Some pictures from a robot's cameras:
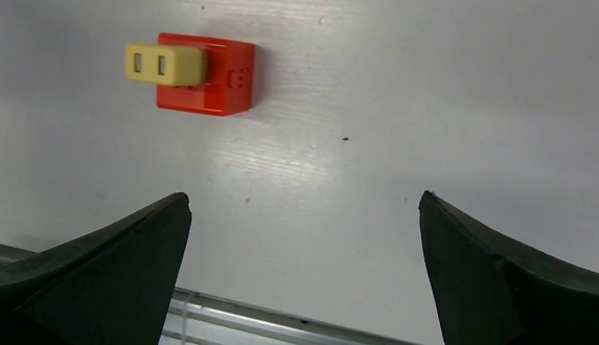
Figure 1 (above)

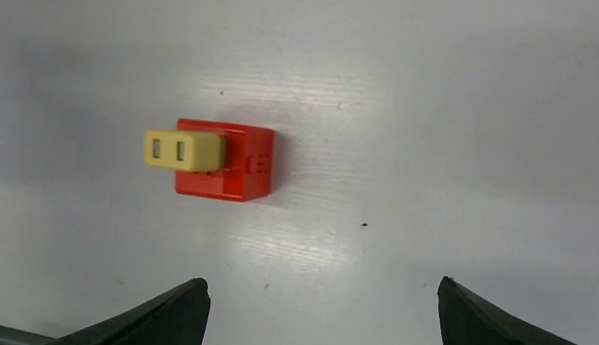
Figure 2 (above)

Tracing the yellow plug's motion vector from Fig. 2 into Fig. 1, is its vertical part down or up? up
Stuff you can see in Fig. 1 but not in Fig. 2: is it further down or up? down
